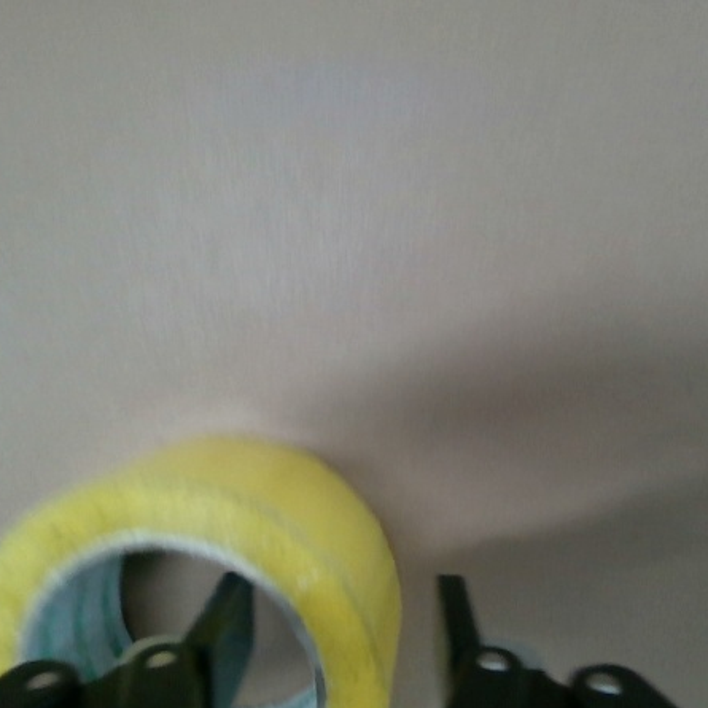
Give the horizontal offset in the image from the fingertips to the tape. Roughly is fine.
left: 19 mm
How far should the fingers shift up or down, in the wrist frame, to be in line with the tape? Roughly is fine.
up: 34 mm
